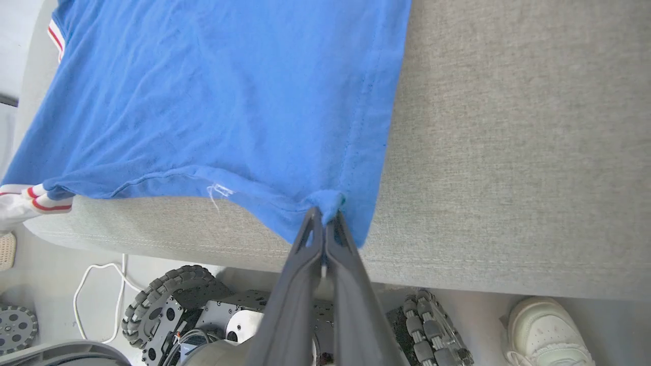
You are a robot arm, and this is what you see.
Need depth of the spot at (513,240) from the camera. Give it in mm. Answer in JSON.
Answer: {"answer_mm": 136}
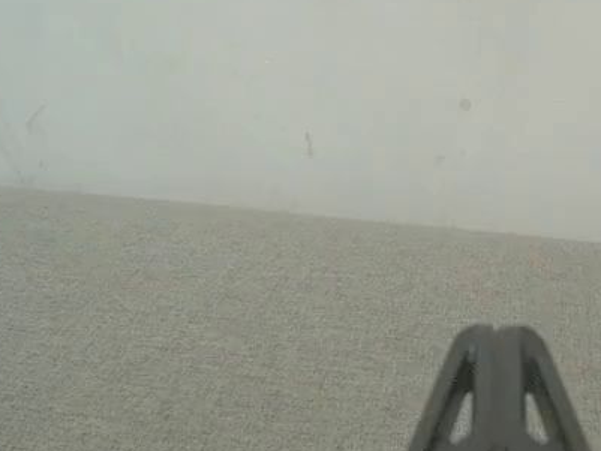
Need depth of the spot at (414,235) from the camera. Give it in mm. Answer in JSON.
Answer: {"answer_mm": 429}
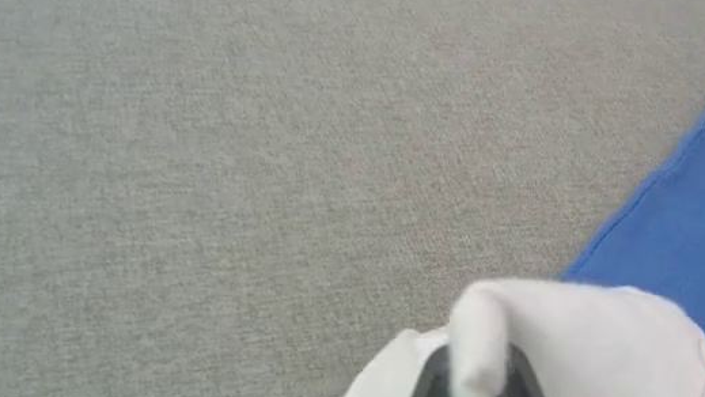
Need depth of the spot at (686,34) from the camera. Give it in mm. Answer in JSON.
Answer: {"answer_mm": 341}
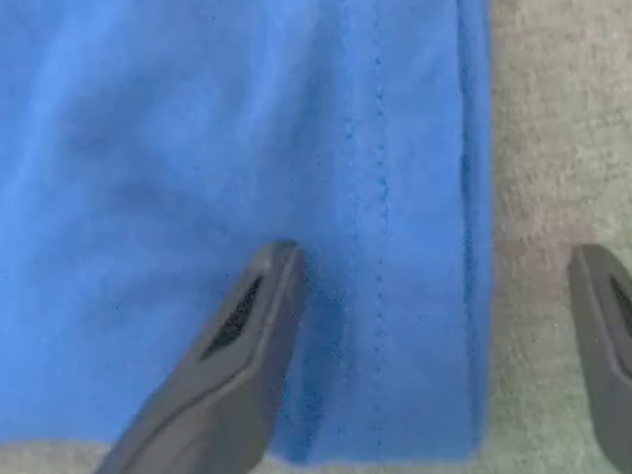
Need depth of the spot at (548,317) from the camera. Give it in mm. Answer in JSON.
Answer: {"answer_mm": 103}
